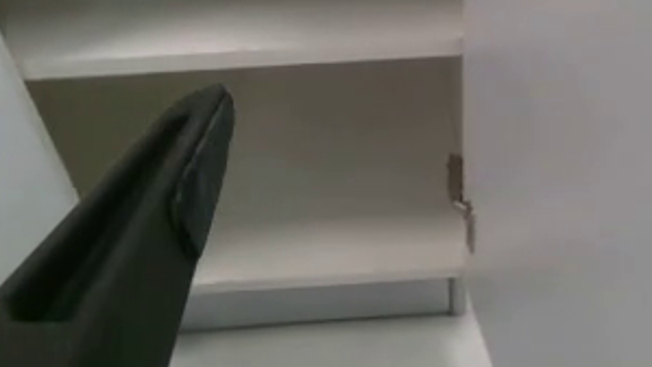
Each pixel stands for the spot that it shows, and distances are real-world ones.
What's the length of the vector from the spot at pixel (293, 226) to the spot at pixel (271, 357)?
Answer:
163 mm.
Is the gap between the camera and the spot at pixel (454, 38) smaller than 400 mm? True or false?
Answer:
False.
Work out whether the spot at pixel (14, 197) or the spot at pixel (596, 320) is the more distant one.
Answer:
The spot at pixel (14, 197).
